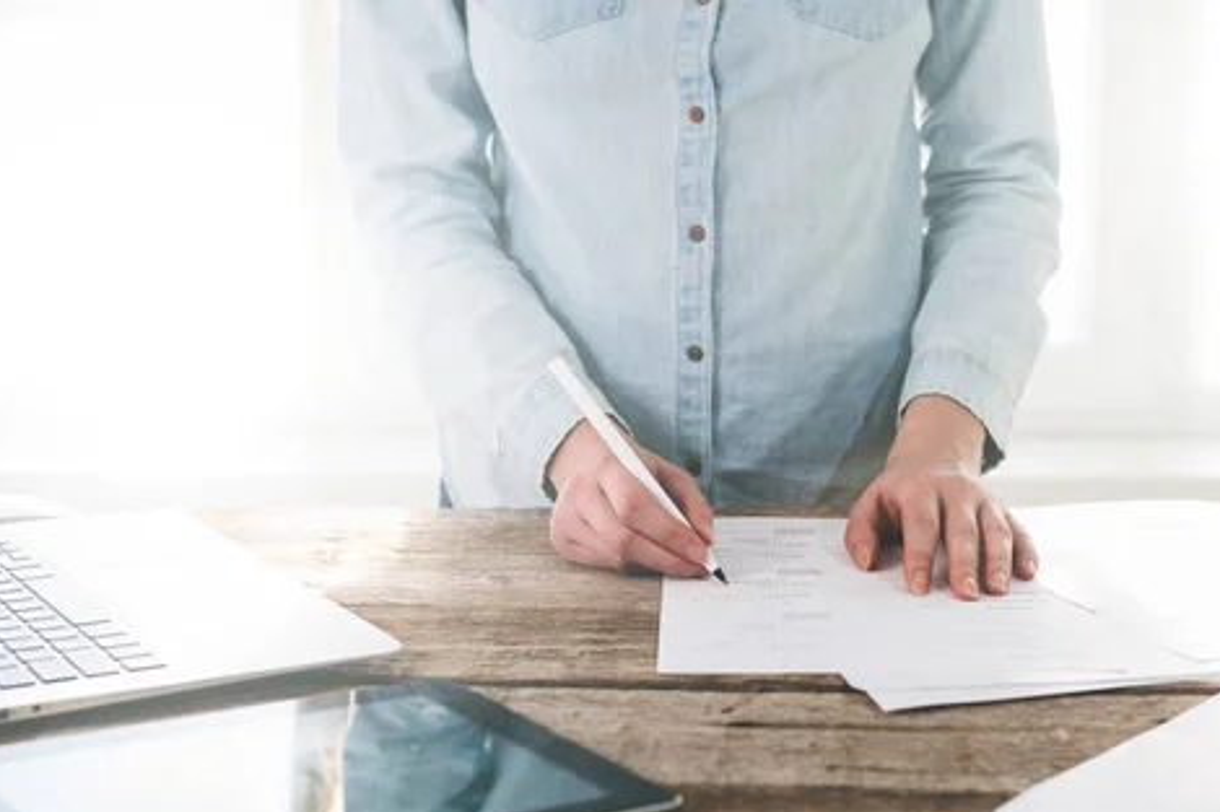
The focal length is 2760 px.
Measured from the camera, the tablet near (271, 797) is 90 cm away.
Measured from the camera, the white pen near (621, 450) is 125 cm away.
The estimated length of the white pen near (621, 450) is 13 cm.
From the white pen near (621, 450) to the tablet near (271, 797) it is 39 cm.
